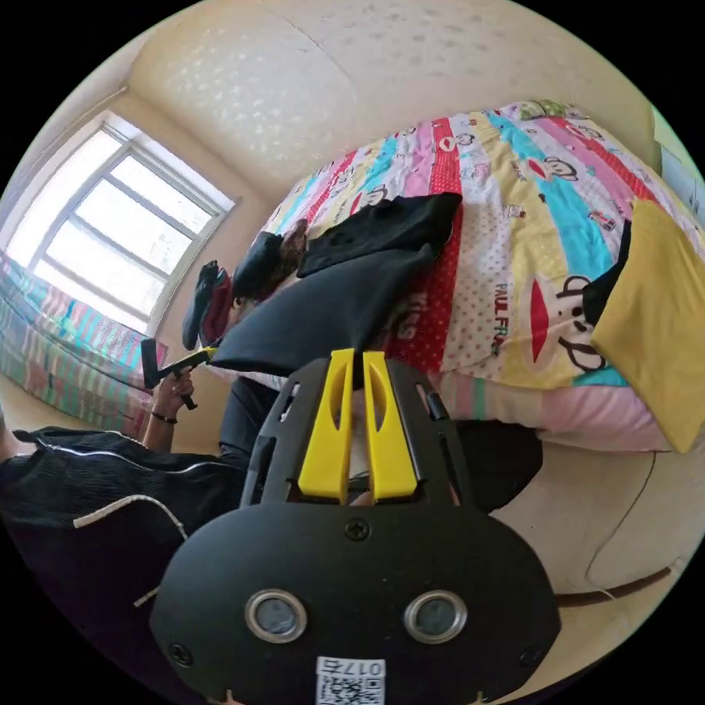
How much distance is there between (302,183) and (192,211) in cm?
94.5

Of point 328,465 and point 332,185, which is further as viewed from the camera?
point 332,185

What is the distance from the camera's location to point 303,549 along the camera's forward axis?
38mm

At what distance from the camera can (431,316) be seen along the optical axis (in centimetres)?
33.7

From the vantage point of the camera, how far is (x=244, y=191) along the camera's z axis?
1414 millimetres

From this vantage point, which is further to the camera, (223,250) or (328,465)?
(223,250)

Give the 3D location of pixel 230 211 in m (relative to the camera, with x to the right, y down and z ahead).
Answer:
(-0.966, -1.119, 1.368)

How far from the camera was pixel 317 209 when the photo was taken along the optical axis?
2.811 feet

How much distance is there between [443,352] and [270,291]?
2.084 ft

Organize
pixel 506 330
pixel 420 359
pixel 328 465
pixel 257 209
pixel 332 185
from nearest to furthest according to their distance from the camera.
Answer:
pixel 328 465, pixel 506 330, pixel 420 359, pixel 332 185, pixel 257 209

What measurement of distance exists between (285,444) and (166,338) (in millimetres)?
1586

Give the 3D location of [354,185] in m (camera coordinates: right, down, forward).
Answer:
(0.007, -0.704, 0.772)

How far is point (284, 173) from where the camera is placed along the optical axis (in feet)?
4.342

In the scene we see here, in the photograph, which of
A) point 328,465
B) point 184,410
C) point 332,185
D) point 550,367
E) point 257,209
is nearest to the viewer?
point 328,465

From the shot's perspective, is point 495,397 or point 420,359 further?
point 420,359

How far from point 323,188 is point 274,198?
0.927 meters

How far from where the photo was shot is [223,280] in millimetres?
753

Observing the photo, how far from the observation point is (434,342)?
0.318m

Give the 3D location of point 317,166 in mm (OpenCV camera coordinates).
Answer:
(-253, -1339, 1240)

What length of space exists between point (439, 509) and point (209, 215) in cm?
223.0

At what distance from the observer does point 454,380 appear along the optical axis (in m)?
0.280

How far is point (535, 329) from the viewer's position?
0.754 feet

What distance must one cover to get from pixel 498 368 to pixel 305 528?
0.287m
